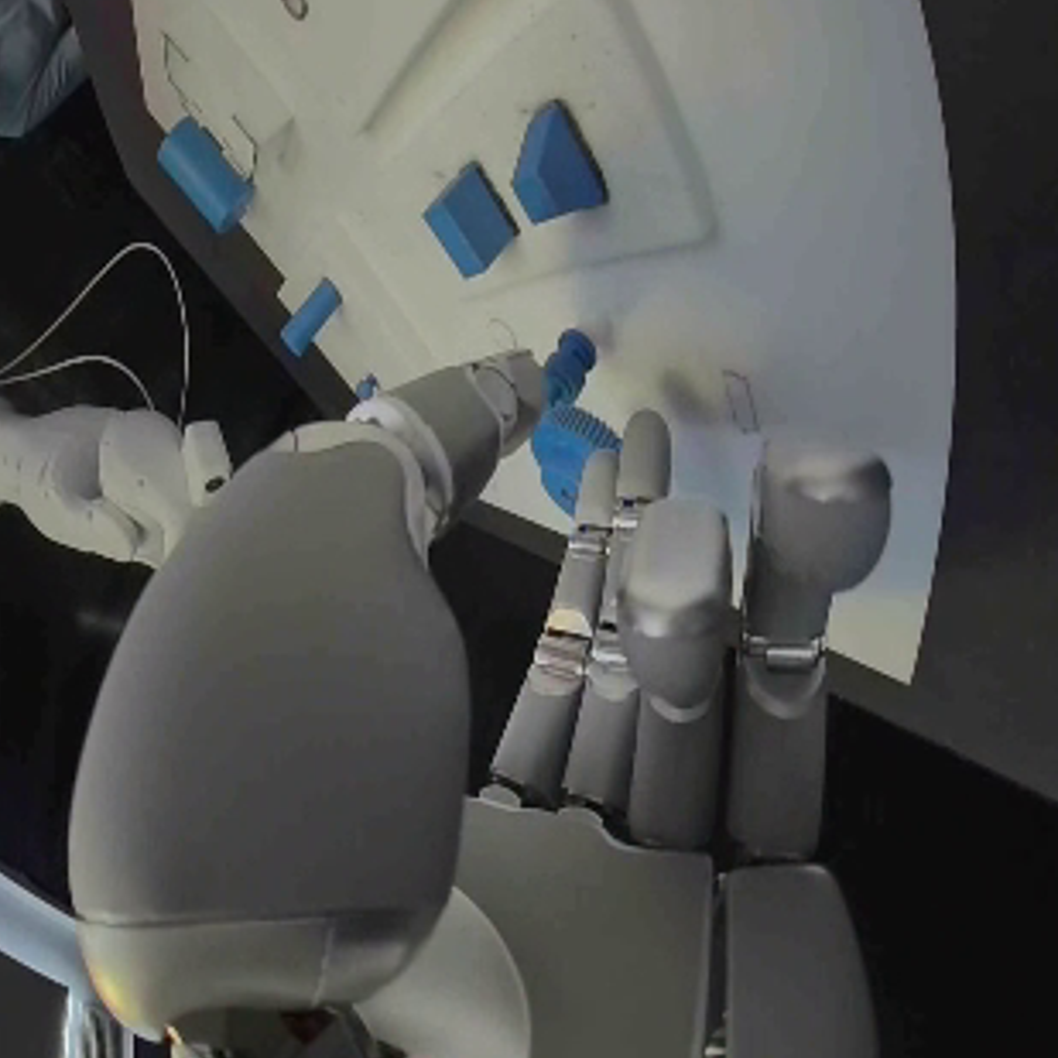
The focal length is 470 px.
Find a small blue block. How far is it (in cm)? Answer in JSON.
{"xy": [559, 172], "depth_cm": 9.0}
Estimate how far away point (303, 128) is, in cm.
16.8
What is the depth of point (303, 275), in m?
0.287
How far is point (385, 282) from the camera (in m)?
0.229
